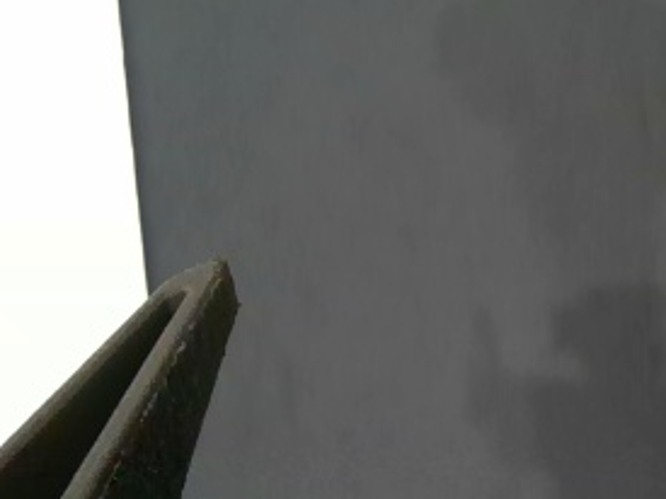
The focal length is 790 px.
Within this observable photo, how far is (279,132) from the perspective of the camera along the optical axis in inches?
17.62

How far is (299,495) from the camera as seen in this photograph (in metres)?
0.443

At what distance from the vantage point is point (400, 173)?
42.4 centimetres

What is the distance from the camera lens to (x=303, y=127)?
443 mm

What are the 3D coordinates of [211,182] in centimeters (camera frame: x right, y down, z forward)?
(-6.5, -3.6, 46.2)

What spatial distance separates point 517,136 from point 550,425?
152mm

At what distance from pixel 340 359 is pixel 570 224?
14.5 cm

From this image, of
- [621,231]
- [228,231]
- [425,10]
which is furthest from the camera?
[228,231]

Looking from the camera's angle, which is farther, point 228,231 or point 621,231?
point 228,231

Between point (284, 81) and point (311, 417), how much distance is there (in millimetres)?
185

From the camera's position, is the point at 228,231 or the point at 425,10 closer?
the point at 425,10

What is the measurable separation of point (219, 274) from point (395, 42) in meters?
0.326

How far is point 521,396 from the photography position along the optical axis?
40.1 centimetres

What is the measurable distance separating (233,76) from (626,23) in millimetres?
212

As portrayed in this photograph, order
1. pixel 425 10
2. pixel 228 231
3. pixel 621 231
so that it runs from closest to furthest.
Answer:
pixel 621 231 → pixel 425 10 → pixel 228 231

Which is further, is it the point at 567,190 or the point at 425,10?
the point at 425,10

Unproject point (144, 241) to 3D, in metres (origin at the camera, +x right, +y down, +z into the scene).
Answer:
(-0.105, -0.004, 0.477)

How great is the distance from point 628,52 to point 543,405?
0.186m

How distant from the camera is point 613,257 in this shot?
0.385 m

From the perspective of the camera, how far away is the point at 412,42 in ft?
1.384

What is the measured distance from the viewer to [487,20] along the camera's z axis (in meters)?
0.408

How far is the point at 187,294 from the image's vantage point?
0.118 meters

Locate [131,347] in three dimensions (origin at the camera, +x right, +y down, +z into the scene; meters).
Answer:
(-0.025, 0.013, 0.104)
